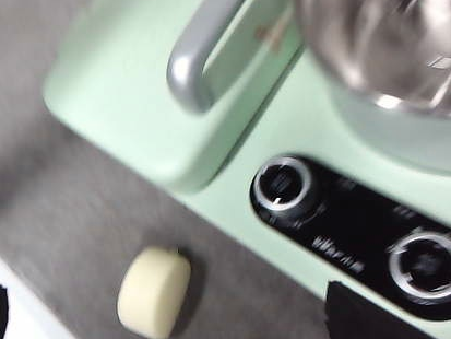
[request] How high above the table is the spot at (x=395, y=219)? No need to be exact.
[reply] 60 mm
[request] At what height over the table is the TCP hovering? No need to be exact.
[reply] 236 mm
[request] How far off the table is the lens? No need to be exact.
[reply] 348 mm
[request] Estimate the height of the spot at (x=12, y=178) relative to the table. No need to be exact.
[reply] 0 mm
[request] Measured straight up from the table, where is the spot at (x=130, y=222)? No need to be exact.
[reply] 0 mm
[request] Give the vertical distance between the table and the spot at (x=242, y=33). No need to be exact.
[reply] 99 mm
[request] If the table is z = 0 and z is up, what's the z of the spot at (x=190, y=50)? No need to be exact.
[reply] 124 mm
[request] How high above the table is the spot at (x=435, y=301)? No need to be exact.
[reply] 63 mm
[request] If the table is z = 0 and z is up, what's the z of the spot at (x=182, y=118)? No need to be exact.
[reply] 90 mm
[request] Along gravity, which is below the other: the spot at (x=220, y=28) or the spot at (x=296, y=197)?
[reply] the spot at (x=296, y=197)
